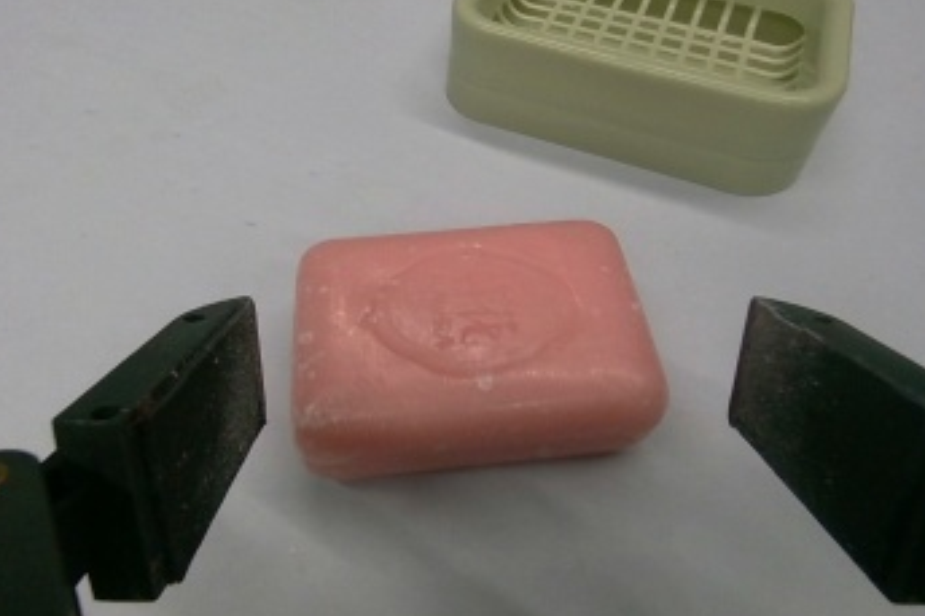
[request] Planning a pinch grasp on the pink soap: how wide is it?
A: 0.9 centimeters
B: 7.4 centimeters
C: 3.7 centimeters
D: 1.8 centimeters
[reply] B
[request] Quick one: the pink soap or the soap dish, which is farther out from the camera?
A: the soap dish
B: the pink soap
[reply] A
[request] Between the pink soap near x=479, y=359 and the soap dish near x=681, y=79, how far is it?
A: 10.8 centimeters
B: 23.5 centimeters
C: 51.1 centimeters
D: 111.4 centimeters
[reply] A
